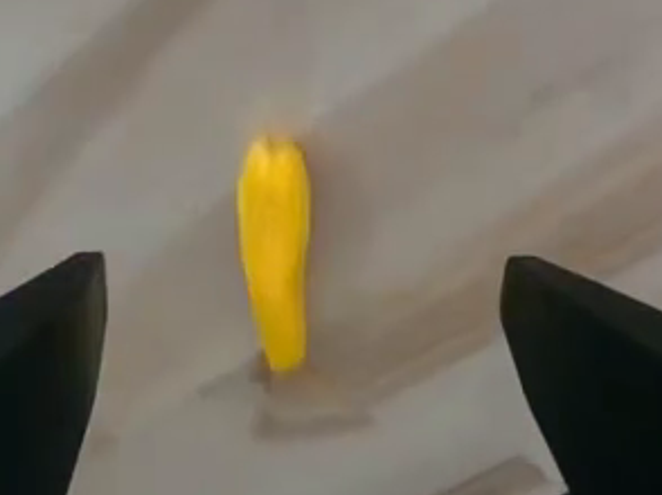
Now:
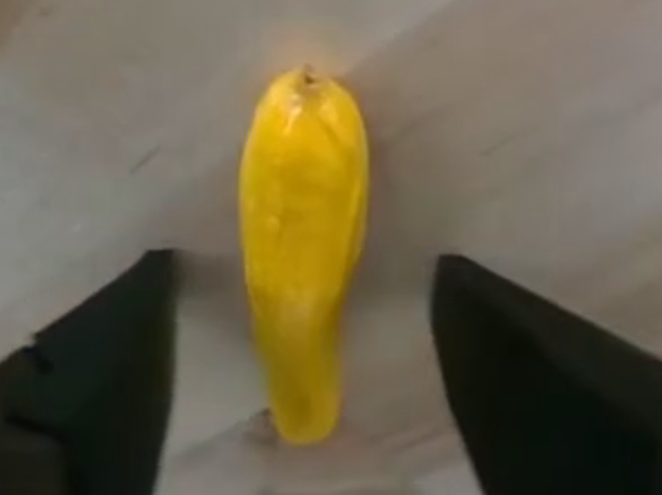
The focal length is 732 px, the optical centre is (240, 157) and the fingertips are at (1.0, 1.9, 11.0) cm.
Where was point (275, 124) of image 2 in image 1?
[254, 168]
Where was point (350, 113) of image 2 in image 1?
[295, 160]
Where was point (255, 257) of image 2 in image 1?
[247, 247]
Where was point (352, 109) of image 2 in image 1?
[298, 157]
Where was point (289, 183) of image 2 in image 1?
[263, 203]
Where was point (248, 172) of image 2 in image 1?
[242, 195]
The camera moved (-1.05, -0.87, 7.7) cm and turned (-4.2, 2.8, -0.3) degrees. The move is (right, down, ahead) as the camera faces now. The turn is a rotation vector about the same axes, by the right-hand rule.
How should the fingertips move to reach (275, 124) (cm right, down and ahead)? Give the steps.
Same point in image 1: (254, 168)
Lens distortion: small
Without the rotation = (254, 168) rotated by (4.2, -2.8, 0.3) degrees = (218, 114)
Disparity in x = 218 − 275 = -57 px
Pixels from centre = 218 − 240 = -22 px
Depth = (focal length × move right − pixels from centre × move ahead) ÷ disparity = (732 × (-1.05) − (-22) × 7.7) ÷ (-57) = (-768.6 − (-169.4)) ÷ (-57) = -599.2 ÷ (-57) = 10.5 cm
Right of the camera = (x − centre x) × depth ÷ focal length = (275 − 240) × 10.5 ÷ 732 = 0.5 cm
Down from the camera = (y − centre y) × depth ÷ focal length = (124 − 157) × 10.5 ÷ 732 = -0.5 cm
Offset = (right, down, depth) − fingertips = (0.5, -0.5, 10.5) − (1.0, 1.9, 11.0) = (-0.5, -2.4, -0.5) cm
Would the fingertips close on that exact spot? no
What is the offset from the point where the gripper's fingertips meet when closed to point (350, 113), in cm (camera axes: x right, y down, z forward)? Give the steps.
Same point in image 1: (295, 160)
Lens distortion: small
Without the rotation = (295, 160) rotated by (4.2, -2.8, 0.3) degrees = (259, 107)
Disparity in x = 259 − 350 = -91 px
Pixels from centre = 259 − 240 = 19 px
Depth = (focal length × move right − pixels from centre × move ahead) ÷ disparity = (732 × (-1.05) − 19 × 7.7) ÷ (-91) = (-768.6 − 146.3) ÷ (-91) = -914.9 ÷ (-91) = 10.1 cm
Right of the camera = (x − centre x) × depth ÷ focal length = (350 − 240) × 10.1 ÷ 732 = 1.5 cm
Down from the camera = (y − centre y) × depth ÷ focal length = (113 − 157) × 10.1 ÷ 732 = -0.6 cm
Offset = (right, down, depth) − fingertips = (1.5, -0.6, 10.1) − (1.0, 1.9, 11.0) = (0.5, -2.5, -0.9) cm
Would the fingertips close on that exact spot? no
